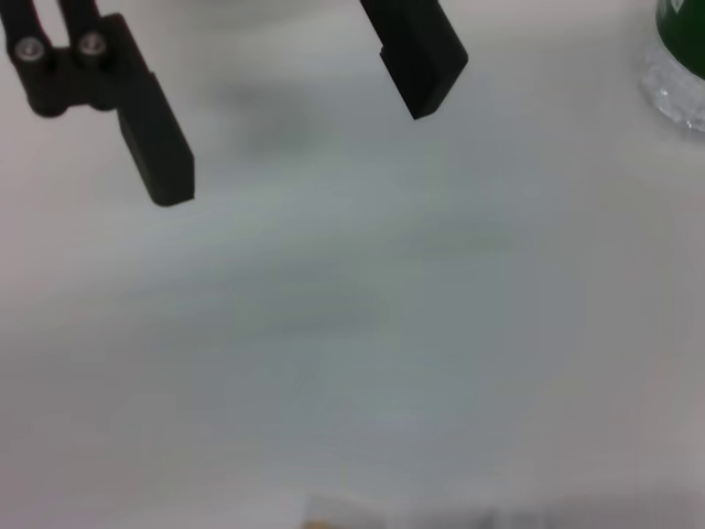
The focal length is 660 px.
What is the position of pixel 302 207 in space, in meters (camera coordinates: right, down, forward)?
(-0.020, -0.021, 0.235)

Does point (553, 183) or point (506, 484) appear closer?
point (506, 484)

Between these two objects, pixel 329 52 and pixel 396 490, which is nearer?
pixel 396 490

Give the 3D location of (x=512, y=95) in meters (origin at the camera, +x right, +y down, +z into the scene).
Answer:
(0.057, -0.064, 0.252)

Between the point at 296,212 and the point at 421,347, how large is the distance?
65 mm

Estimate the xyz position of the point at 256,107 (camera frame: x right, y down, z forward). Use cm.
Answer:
(-3.9, -6.0, 25.3)

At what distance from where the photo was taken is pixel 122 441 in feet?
0.671

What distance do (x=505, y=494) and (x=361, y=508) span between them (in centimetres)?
4.2

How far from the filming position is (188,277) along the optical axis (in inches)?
8.88

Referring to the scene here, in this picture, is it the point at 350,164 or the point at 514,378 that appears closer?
the point at 514,378

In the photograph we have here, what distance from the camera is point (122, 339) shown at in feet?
0.713

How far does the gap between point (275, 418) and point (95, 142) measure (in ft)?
0.409

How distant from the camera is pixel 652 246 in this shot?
225mm

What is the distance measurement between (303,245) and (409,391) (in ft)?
0.202

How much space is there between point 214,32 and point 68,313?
124mm

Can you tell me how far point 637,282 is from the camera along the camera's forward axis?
0.722 feet

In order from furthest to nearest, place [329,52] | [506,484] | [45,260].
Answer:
1. [329,52]
2. [45,260]
3. [506,484]

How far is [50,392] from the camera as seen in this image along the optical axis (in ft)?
0.693

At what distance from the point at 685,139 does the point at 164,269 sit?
189 millimetres

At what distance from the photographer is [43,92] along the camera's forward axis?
0.456ft

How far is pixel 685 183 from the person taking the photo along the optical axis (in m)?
0.234

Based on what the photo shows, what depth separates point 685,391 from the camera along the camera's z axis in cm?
20.5

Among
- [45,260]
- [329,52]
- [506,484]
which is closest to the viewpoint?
[506,484]
